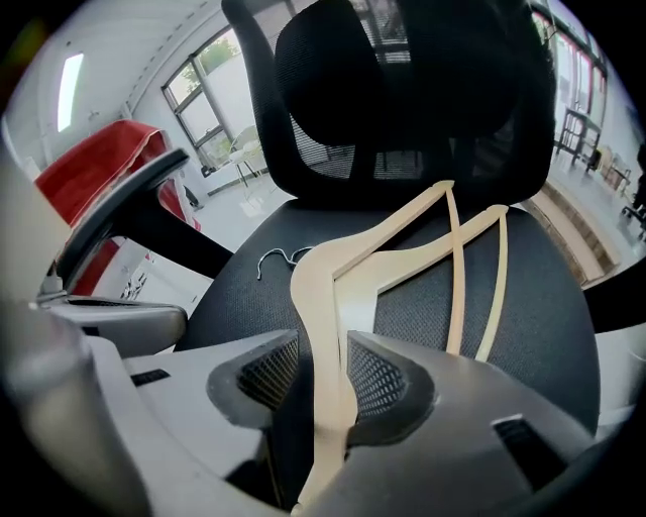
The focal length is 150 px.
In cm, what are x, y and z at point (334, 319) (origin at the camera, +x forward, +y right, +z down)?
(13.0, 1.1, 5.4)

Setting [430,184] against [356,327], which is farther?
[430,184]

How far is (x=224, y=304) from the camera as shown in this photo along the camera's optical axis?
6.82 inches

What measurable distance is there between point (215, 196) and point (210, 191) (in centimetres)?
36.1

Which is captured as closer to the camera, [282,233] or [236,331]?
[236,331]

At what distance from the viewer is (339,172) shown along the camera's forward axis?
0.247 metres

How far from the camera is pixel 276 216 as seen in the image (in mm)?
277

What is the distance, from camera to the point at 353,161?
0.735ft

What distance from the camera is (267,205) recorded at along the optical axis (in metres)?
1.519

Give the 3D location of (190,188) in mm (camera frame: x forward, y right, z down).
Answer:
(2664, -3055, -1647)

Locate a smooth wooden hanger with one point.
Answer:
(320, 289)

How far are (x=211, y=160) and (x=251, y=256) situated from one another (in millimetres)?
3754

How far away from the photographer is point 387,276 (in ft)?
0.485

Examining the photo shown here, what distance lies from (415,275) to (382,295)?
0.042 metres

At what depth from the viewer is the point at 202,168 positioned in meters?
2.414

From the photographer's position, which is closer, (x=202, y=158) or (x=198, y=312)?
(x=198, y=312)

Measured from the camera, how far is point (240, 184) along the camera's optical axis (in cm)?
243.6

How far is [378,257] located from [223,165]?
372.6 cm
